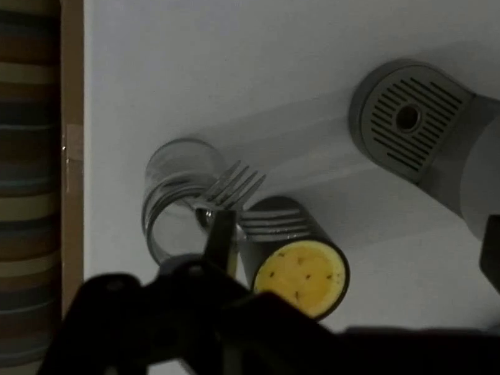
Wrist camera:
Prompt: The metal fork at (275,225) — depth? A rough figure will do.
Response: 30 cm.

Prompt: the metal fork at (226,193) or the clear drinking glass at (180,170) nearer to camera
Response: The metal fork.

